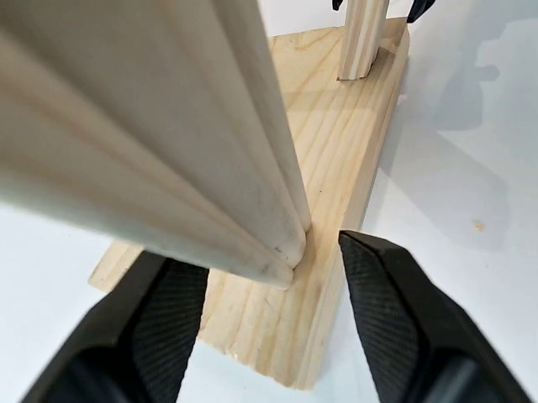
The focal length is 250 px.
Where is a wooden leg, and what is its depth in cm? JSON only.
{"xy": [365, 17], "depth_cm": 15.2}
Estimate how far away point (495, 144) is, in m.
0.141
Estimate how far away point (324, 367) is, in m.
0.111
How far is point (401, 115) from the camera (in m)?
0.171
